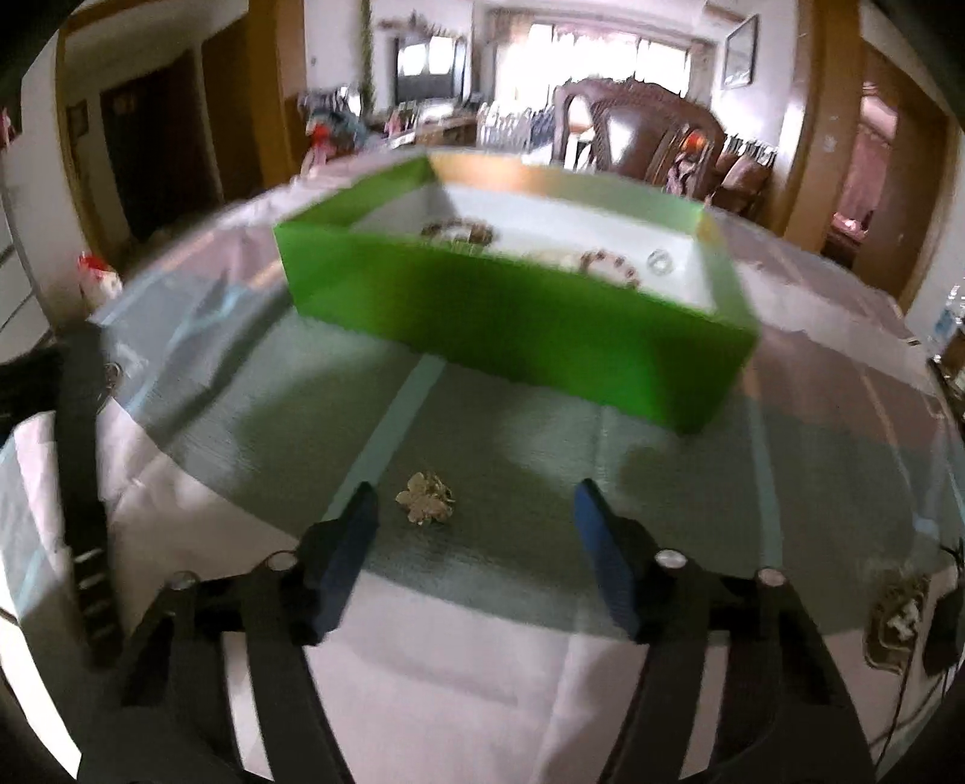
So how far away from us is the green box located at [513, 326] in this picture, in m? 0.179m
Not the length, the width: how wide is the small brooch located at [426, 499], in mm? 22mm
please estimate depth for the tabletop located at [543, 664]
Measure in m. 0.109m
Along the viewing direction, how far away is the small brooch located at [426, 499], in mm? 141mm
